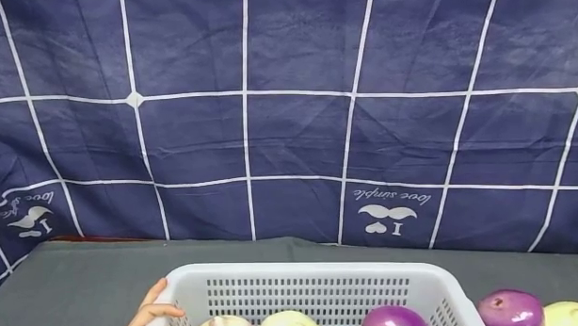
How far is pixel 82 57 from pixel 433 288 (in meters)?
0.537

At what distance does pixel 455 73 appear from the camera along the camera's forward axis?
1.929 ft

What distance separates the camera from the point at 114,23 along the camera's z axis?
0.545 m

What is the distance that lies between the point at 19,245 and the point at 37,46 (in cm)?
36.0

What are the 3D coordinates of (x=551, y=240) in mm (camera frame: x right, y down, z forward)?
(409, 136, 693)

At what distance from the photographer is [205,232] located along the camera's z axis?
2.420 ft

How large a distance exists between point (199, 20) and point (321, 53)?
165 mm

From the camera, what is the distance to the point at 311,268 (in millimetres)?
530

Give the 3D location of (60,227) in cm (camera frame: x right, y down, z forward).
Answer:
(-39.3, 12.4, 71.5)

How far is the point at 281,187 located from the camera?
28.01 inches

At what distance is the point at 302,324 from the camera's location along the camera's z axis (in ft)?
1.574

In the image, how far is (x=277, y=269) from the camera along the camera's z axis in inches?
20.74

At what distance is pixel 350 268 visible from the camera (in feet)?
1.752

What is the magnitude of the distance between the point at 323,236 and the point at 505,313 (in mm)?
311

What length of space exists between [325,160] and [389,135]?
102 millimetres

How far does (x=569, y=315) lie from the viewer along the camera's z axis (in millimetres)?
516

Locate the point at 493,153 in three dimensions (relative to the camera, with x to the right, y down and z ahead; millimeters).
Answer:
(293, -13, 646)

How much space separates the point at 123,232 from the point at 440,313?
0.529 metres
